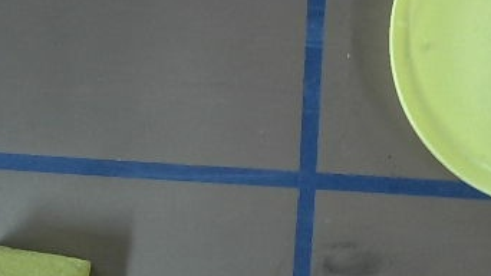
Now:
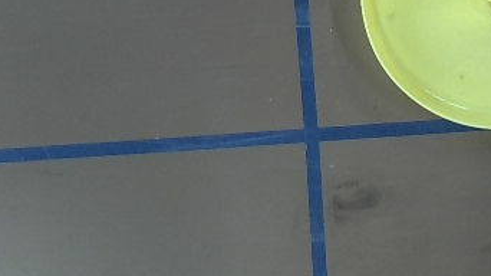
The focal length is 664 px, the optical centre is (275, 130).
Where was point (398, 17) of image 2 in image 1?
[434, 51]
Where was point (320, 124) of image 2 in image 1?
[320, 168]
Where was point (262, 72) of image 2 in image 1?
[256, 96]
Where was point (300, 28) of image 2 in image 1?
[311, 47]
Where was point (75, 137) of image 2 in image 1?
[20, 146]
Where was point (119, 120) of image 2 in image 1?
[76, 132]
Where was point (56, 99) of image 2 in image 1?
[2, 98]
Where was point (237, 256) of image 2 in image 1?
out of view
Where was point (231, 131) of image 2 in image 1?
[211, 163]
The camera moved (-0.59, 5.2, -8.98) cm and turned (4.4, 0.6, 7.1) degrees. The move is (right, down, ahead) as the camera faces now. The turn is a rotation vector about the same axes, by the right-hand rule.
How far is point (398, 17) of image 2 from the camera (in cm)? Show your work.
In image 1: (434, 51)
Lens distortion: small
With the camera's turn undone = (434, 51) rotated by (-4.4, -0.6, -7.1) degrees = (418, 84)
Shift in y = 84 - 17 = 67 px
Pixels from centre = 84 - 130 = -46 px
Depth = (focal length * move down - pixels from centre * move ahead) / shift = (664 * 5.2 - (-46) * (-8.98)) / 67 = (3452.8 - 413.08) / 67 = 3039.72 / 67 = 45.4 cm
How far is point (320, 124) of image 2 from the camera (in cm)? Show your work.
In image 1: (320, 168)
Lens distortion: small
With the camera's turn undone = (320, 168) rotated by (-4.4, -0.6, -7.1) degrees = (321, 214)
Shift in y = 214 - 124 = 90 px
Pixels from centre = 214 - 130 = 84 px
Depth = (focal length * move down - pixels from centre * move ahead) / shift = (664 * 5.2 - 84 * (-8.98)) / 90 = (3452.8 - (-754.32)) / 90 = 4207.12 / 90 = 46.7 cm
